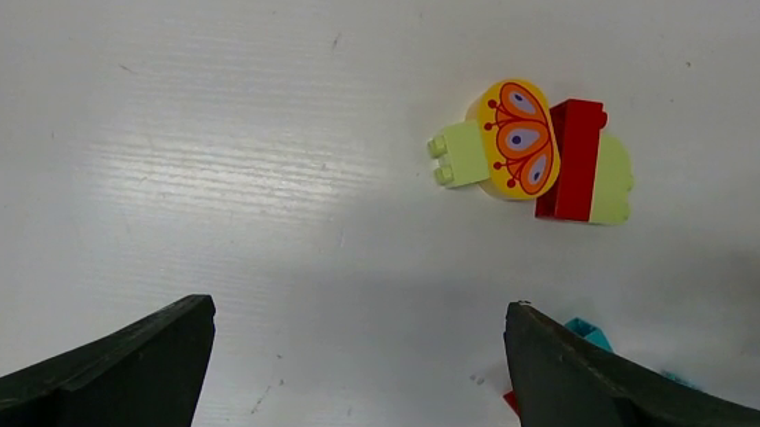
If things can only be pushed rightward in the camera's view, which of the pale green lego at [458, 151] or the red lego at [577, 120] should be pushed to widen the gap between them?
The red lego.
Is it false that the red lego at [577, 120] sits right of the photo's centre?
No.
Suppose the pale green lego at [458, 151] is slid to the left in the camera's view while the gripper stays still. Relative to the gripper, is the pale green lego at [458, 151] moving toward it or away from it?
Toward it.
